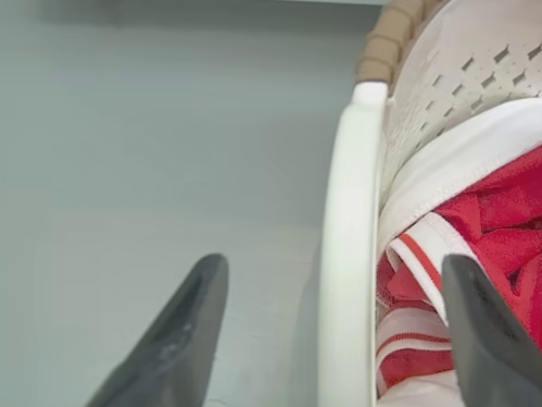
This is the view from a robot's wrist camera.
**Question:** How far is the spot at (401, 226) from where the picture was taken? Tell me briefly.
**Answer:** Looks like 18.7 cm.

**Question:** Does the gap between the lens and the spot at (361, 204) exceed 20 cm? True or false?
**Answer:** False.

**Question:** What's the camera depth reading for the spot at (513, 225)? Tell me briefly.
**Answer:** Estimated at 19.2 cm.

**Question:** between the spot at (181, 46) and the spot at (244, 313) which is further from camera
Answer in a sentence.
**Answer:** The spot at (181, 46) is deeper.

